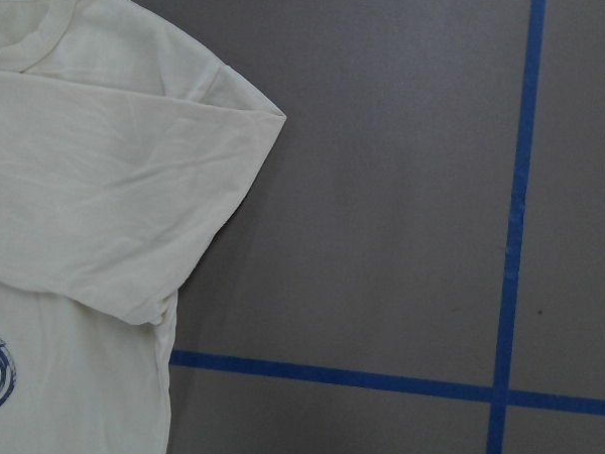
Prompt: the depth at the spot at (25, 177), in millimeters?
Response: 312

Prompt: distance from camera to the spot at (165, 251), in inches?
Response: 12.0

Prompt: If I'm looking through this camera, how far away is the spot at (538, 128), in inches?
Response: 12.3

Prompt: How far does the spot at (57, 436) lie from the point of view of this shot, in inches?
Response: 11.8

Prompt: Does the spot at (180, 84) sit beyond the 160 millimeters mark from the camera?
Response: Yes

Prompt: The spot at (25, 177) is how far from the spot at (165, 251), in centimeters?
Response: 10.9

